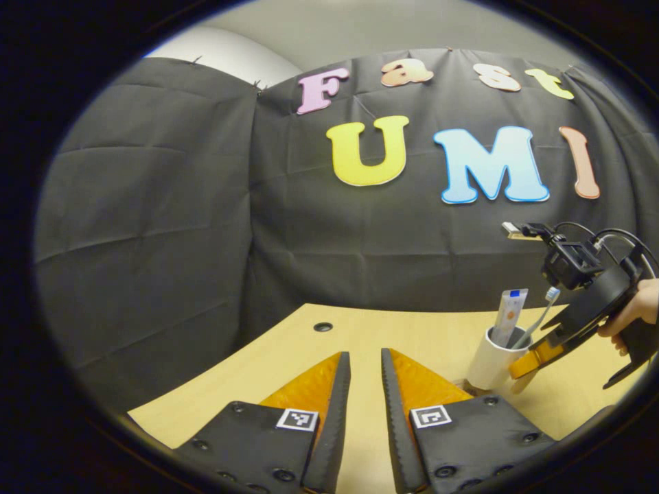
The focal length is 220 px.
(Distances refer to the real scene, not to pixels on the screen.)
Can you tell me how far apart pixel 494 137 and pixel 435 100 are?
0.319m

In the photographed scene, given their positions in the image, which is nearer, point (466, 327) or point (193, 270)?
point (466, 327)

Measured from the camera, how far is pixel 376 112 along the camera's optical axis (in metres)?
0.792

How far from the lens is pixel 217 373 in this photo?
15.55 inches

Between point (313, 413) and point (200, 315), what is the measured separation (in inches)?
40.34

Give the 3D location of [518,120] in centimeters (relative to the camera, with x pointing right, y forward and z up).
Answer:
(75.9, 50.7, 63.5)

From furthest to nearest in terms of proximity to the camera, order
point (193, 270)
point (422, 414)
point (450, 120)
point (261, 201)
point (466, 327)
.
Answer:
point (261, 201), point (193, 270), point (450, 120), point (466, 327), point (422, 414)

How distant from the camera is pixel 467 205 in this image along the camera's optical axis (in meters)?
0.655

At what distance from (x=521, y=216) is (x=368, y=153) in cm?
65.9

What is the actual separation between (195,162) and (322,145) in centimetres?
61.2

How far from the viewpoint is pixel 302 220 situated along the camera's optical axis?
0.946 m

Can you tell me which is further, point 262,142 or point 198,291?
point 262,142

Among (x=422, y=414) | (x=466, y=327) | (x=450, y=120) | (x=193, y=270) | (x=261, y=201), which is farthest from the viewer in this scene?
(x=261, y=201)

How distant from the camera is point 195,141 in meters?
0.804

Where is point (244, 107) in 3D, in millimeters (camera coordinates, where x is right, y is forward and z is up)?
(-569, 1030, 975)

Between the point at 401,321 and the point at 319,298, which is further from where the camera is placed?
the point at 319,298

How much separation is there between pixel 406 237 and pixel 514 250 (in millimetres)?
419

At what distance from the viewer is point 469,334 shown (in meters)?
0.490

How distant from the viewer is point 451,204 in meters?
0.682

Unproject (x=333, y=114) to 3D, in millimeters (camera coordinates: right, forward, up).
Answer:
(-5, 883, 726)

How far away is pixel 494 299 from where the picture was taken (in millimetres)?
609

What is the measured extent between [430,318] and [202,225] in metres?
1.035

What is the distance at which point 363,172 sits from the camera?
32.43 inches
